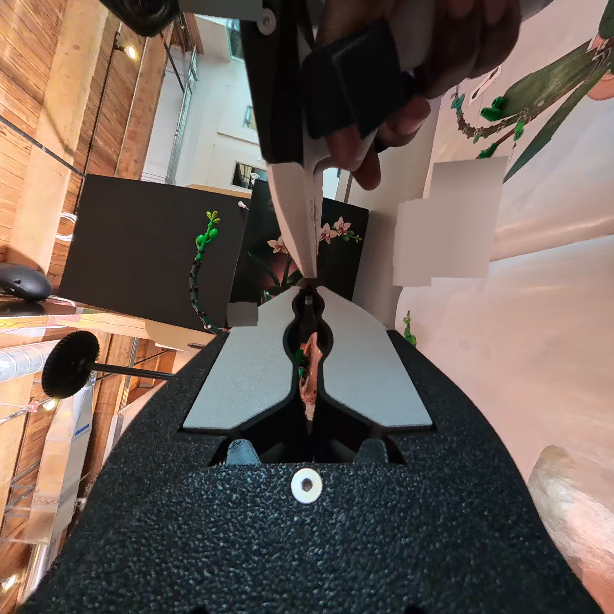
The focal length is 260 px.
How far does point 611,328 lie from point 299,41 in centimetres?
15.1

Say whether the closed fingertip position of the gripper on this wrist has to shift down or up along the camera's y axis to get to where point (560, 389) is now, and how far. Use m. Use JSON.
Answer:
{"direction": "down", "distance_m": 0.043}

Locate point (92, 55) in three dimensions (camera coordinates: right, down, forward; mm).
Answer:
(-2263, -2651, 2715)

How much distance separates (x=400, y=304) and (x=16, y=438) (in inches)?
166.14

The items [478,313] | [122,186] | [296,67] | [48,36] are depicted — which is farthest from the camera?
[48,36]

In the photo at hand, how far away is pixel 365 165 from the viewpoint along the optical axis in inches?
4.92

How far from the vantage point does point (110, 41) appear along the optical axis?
127.32 inches

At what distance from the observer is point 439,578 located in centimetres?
3.9

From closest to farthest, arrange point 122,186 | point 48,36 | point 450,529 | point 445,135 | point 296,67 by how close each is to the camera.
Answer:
point 450,529 < point 296,67 < point 445,135 < point 122,186 < point 48,36

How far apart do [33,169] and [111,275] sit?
11.115 feet

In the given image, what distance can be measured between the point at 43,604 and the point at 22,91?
163.08 inches

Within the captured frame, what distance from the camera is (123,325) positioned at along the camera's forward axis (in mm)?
2670

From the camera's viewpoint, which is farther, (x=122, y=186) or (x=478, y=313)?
(x=122, y=186)

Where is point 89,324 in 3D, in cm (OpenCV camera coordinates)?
(-213.5, 17.1, 252.4)

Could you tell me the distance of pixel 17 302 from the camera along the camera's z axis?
219.3 cm

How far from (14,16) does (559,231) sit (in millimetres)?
4259

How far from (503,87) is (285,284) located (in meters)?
0.30

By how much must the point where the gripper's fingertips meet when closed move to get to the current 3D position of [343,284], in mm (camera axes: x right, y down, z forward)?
(59, -27, 274)

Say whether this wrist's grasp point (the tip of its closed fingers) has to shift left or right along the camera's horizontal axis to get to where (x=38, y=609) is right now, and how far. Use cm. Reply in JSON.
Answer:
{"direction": "left", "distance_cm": 4.2}

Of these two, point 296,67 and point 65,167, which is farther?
point 65,167

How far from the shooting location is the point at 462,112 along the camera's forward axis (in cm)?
22.4

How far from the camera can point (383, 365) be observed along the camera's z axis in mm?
81

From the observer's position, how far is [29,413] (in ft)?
9.87

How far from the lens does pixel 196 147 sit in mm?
4581

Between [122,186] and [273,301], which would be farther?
[122,186]

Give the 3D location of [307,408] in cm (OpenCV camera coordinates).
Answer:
(0.1, 10.6, 26.9)

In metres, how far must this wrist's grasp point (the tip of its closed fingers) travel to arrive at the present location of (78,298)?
0.65
